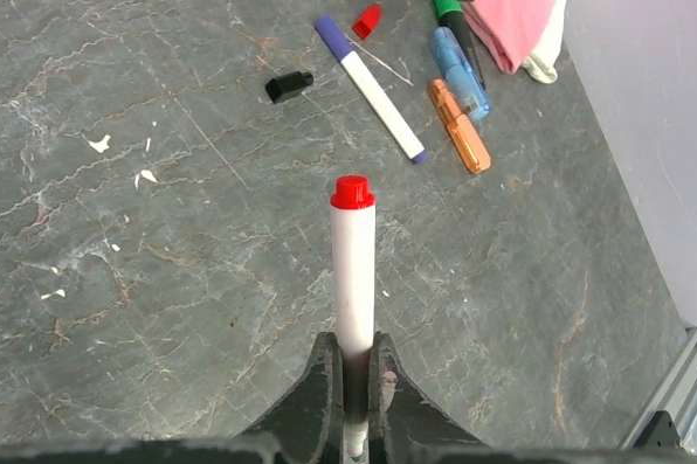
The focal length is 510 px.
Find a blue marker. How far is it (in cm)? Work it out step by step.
Location: (449, 55)
Edges: (434, 31), (483, 117)
Apparent size = sqrt((483 - 434)**2 + (117 - 31)**2) = 99 px
Physical size ~ 8.6 cm
Distance = focal length * physical size / apparent size = 510 * 8.6 / 99 = 44.3 cm
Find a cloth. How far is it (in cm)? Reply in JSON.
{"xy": [517, 26], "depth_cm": 50.7}
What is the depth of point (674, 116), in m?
0.617
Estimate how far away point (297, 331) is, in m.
0.284
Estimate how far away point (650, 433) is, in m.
0.502
